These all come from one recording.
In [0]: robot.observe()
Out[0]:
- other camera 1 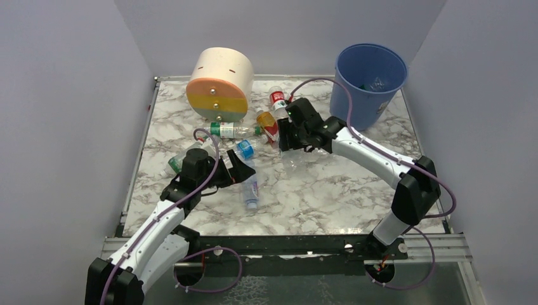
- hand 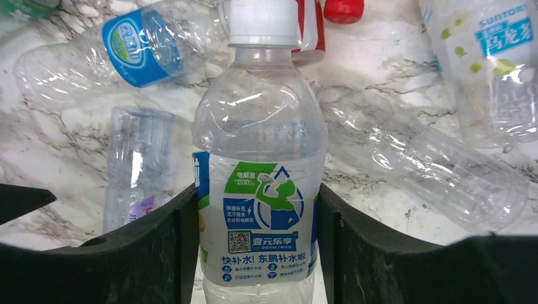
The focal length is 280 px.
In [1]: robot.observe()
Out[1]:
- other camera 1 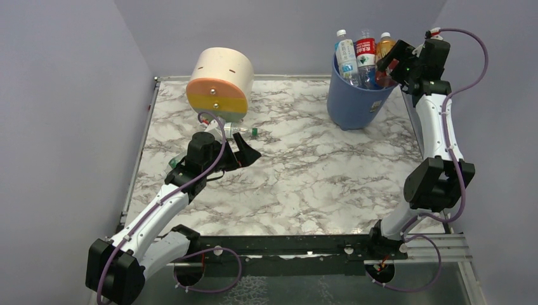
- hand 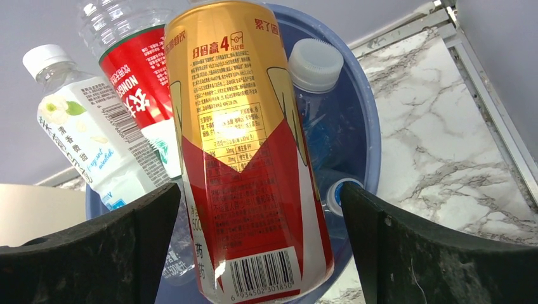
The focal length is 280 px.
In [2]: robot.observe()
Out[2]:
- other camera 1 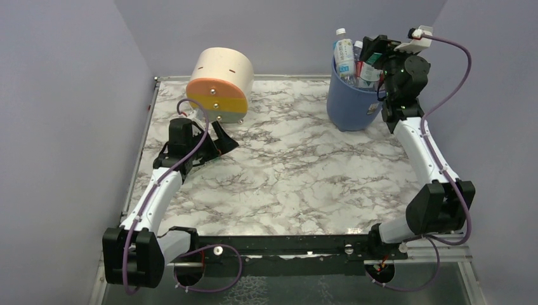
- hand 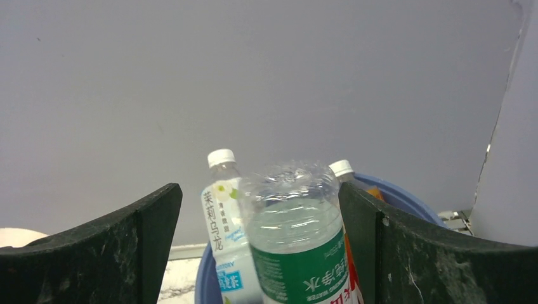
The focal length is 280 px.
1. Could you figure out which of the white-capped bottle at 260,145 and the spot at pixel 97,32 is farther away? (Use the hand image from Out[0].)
the spot at pixel 97,32
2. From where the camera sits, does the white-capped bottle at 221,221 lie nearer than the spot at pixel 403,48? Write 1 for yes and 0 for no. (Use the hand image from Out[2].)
1
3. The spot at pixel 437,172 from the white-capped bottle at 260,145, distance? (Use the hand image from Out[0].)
~23.0 cm
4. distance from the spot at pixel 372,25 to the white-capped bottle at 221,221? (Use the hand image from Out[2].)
~31.3 cm
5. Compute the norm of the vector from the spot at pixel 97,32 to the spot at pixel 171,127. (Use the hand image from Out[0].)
~11.0 cm
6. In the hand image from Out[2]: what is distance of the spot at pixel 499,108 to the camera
~41.1 cm
